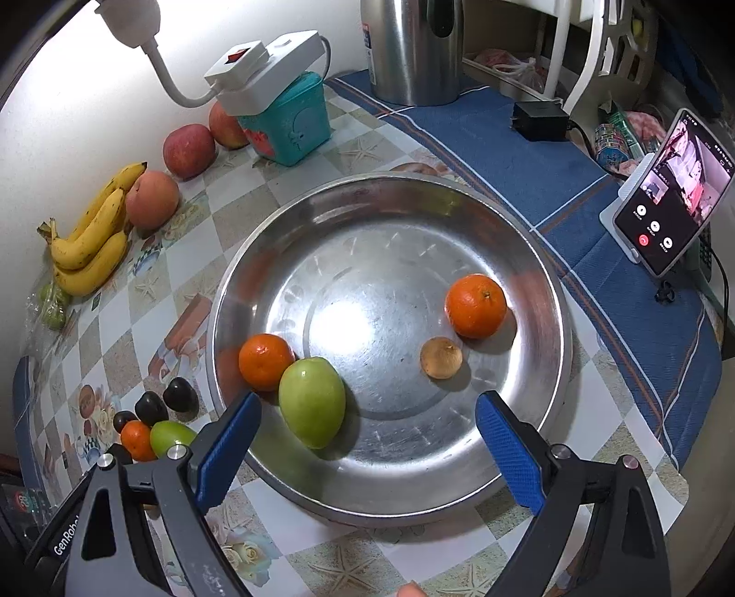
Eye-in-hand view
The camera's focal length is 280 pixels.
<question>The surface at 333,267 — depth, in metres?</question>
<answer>About 0.205 metres.</answer>
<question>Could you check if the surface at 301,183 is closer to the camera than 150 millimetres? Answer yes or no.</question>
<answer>No.</answer>
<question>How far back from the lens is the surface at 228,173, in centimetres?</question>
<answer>Close to 26.9 centimetres.</answer>
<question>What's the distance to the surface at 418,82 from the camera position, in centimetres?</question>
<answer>Roughly 24.9 centimetres from the viewpoint.</answer>
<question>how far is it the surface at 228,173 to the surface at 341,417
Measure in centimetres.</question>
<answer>They're about 29.3 centimetres apart.</answer>
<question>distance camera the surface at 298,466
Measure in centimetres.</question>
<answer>Roughly 14.6 centimetres.</answer>
